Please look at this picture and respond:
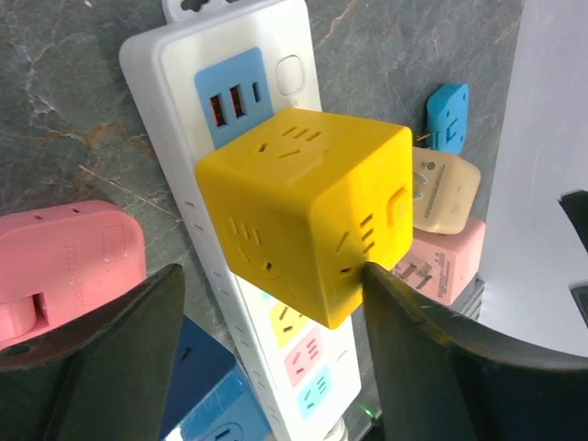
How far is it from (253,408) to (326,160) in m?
0.115

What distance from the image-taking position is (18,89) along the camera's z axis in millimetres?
126

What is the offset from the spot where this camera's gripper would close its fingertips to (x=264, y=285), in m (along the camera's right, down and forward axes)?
(-0.003, 0.007, 0.008)

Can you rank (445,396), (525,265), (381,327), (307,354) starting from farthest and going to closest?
(525,265) → (307,354) → (381,327) → (445,396)

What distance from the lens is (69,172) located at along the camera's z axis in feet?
0.476

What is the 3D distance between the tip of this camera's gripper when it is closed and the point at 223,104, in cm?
6.6

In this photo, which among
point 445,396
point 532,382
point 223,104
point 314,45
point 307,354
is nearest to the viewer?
point 532,382

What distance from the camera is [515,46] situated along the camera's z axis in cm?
45.5

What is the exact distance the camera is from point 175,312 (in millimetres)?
130

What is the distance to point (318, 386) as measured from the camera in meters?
0.277

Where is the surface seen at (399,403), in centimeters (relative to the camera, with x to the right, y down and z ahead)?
(2.7, 4.7, 10.2)

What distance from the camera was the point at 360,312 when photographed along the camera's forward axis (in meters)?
0.364

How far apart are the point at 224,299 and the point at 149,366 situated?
0.339 feet

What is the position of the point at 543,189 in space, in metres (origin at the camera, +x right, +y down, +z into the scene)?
(0.336, -0.042, 0.550)

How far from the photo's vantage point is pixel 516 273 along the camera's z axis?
0.625 m

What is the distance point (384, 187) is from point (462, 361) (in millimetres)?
81

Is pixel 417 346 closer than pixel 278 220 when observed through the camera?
Yes

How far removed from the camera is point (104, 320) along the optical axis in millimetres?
89

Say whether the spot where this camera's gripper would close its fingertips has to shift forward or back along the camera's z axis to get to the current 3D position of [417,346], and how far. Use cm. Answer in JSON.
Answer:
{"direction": "back", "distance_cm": 6.0}

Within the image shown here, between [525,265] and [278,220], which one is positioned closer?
[278,220]

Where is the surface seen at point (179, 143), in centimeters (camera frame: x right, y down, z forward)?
(-4.2, -2.8, 14.5)

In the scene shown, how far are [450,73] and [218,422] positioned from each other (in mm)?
332

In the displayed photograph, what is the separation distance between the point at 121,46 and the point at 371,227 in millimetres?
112

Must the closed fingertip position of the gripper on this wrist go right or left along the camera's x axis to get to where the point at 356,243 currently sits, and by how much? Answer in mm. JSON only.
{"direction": "right", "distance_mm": 31}

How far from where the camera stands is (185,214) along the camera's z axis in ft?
0.590

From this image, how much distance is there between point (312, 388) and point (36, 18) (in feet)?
0.830

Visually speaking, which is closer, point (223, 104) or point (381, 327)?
point (381, 327)
